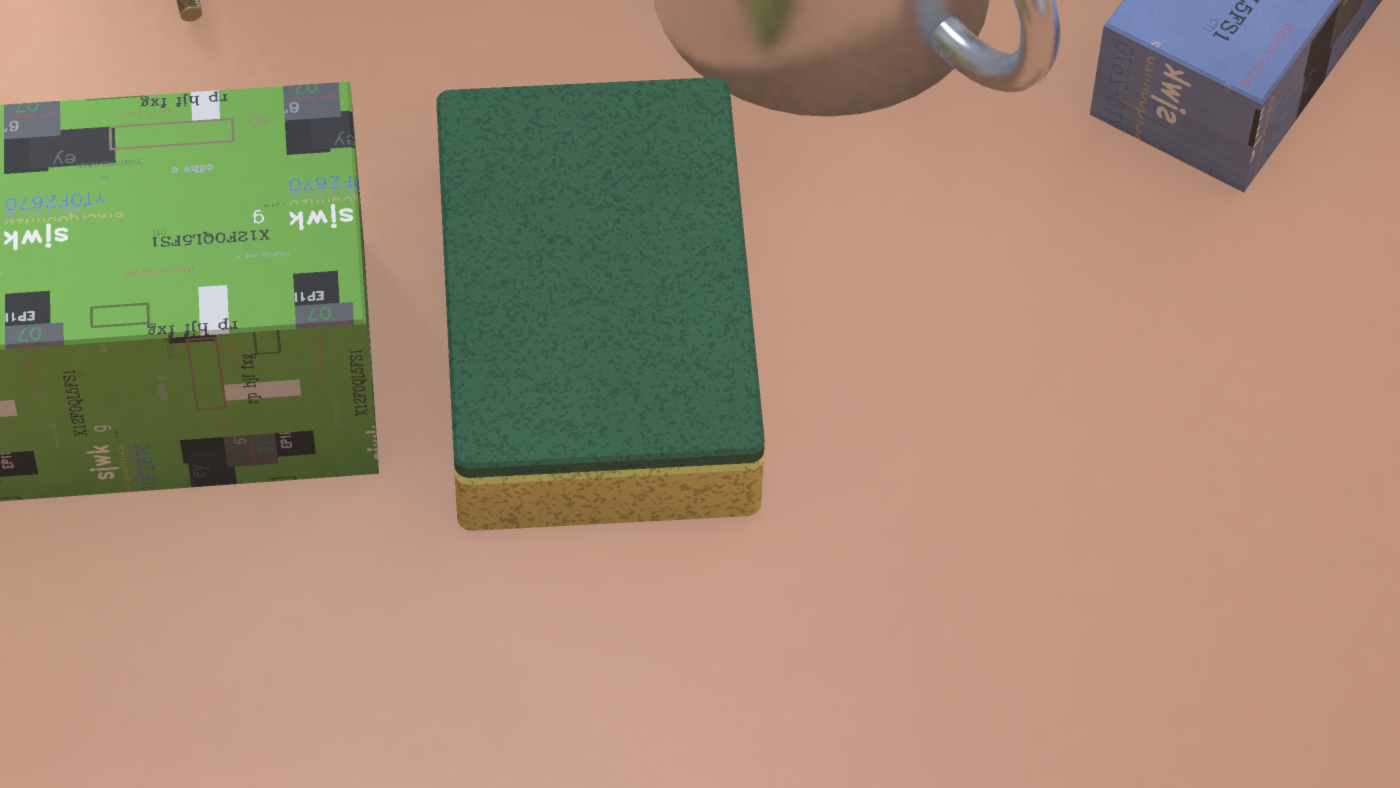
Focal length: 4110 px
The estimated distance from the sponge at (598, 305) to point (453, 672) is 0.10m.
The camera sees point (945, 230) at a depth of 1.05m.
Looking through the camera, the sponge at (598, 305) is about 1.00m away.
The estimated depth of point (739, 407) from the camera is 0.98m.
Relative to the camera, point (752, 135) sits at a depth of 1.07m.
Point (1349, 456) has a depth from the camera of 1.01m.
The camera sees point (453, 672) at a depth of 0.98m.
